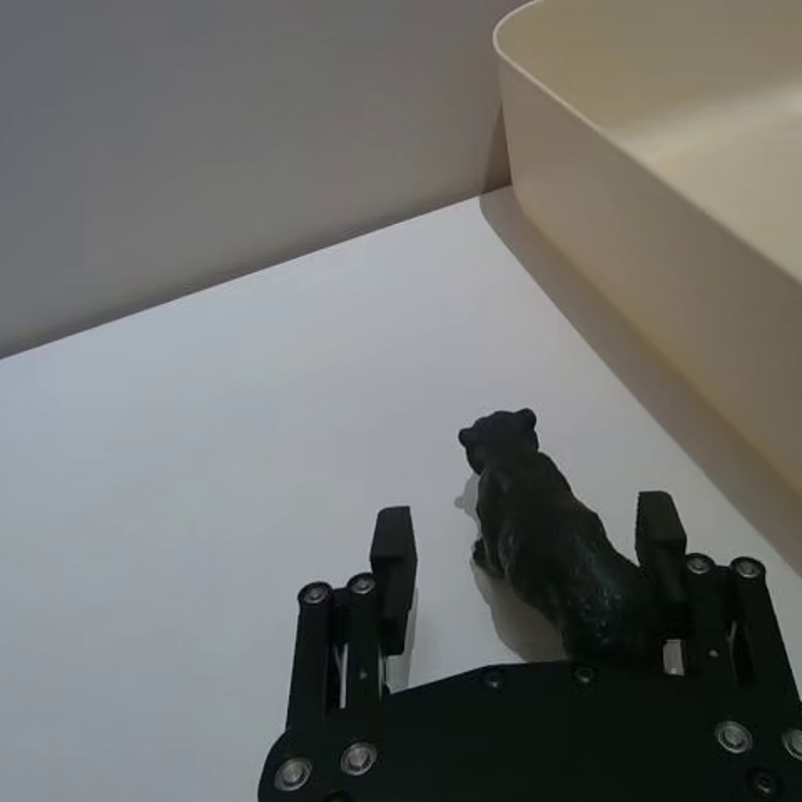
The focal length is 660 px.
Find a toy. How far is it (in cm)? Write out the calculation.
Location: (545, 543)
Endpoints: (510, 583), (599, 521)
Apparent size = sqrt((599 - 510)^2 + (583 - 521)^2) = 108 px
Actual size ≈ 2.6 cm
Depth = focal length * actual size / apparent size = 660 * 2.6 / 108 = 15.9 cm
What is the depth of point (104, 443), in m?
0.228
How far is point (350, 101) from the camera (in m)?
0.271
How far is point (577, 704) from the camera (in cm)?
11.4
